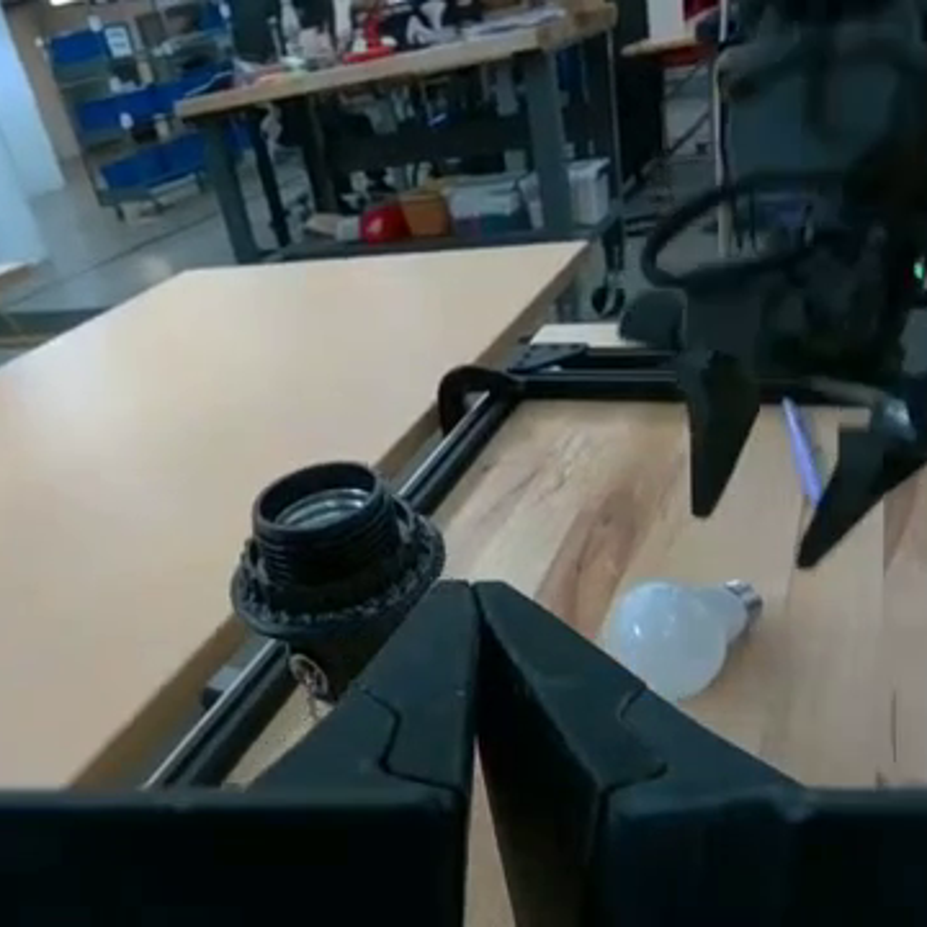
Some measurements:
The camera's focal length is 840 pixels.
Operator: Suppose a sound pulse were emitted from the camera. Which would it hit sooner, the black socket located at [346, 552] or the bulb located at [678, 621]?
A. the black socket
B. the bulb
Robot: A.
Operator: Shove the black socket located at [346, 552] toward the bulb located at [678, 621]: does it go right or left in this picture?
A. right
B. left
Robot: A.
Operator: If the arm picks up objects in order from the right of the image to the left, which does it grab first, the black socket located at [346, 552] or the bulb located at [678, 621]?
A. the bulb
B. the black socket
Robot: A.
